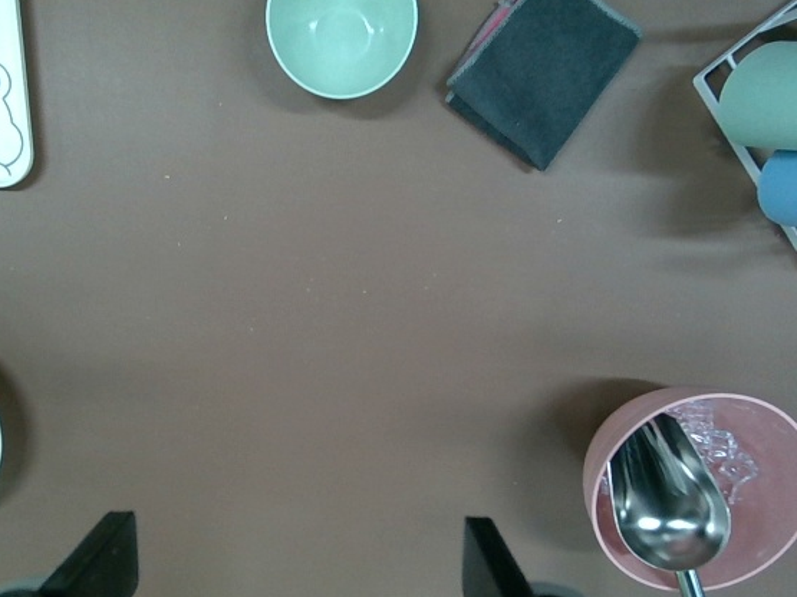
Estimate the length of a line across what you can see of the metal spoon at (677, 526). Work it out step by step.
Real span ≈ 9.6 cm
Opposite edges: (634, 553), (724, 498)
Span in pixels = √((724 − 634)² + (553 − 498)²) = 105 px
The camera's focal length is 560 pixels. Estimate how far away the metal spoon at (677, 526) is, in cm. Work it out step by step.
Depth = focal length × real span ÷ span in pixels = 560 × 9.6 ÷ 105 = 51.2 cm
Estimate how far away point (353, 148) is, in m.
0.516
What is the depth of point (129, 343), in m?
0.564
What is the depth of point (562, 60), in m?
0.479
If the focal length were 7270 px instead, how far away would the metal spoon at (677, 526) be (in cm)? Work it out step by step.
Depth = focal length × real span ÷ span in pixels = 7270 × 9.6 ÷ 105 = 664.7 cm
